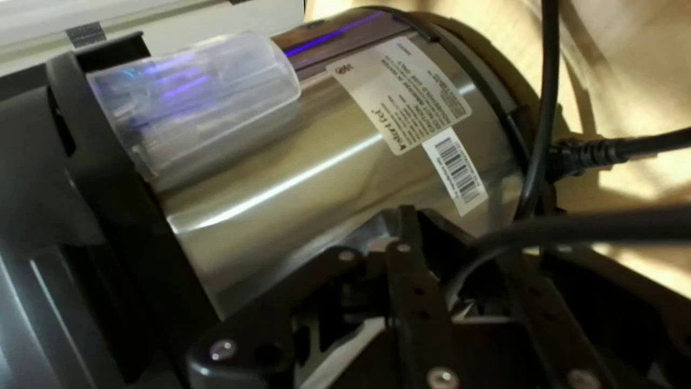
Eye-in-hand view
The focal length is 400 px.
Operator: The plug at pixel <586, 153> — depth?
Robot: The plug at pixel <586, 153> is at a depth of 7.5 in.
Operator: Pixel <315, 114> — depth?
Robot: Pixel <315, 114> is at a depth of 6.9 in.
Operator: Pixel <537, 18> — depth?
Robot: Pixel <537, 18> is at a depth of 8.4 in.
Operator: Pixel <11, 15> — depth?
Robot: Pixel <11, 15> is at a depth of 53.2 in.
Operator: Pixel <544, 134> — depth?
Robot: Pixel <544, 134> is at a depth of 7.9 in.
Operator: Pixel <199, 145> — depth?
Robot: Pixel <199, 145> is at a depth of 6.1 in.
